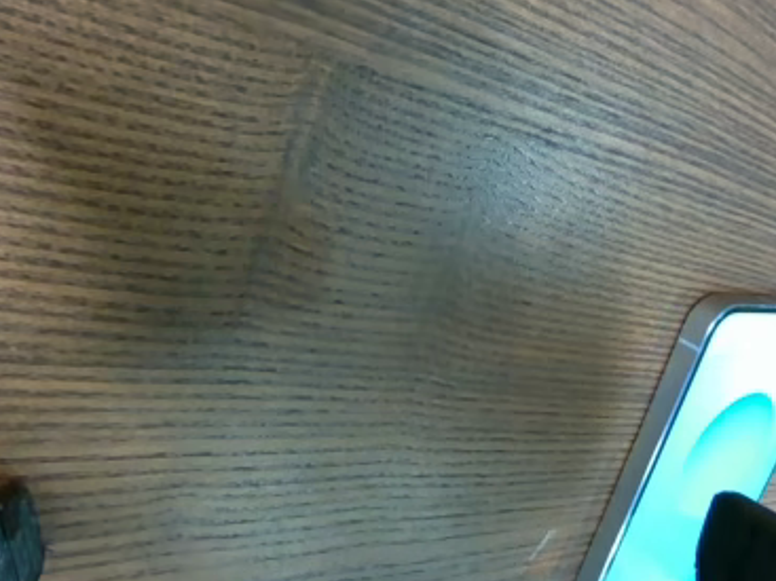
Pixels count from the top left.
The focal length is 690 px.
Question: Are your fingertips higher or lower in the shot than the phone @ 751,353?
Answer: In the shot, the fingertips appear lower than the phone @ 751,353.

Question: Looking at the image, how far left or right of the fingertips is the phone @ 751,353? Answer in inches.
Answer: 3.9 inches right or so.

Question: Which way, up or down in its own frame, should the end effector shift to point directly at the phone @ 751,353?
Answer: You'd move down.

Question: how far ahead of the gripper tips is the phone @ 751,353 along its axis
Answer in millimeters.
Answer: Estimated 83 millimeters.

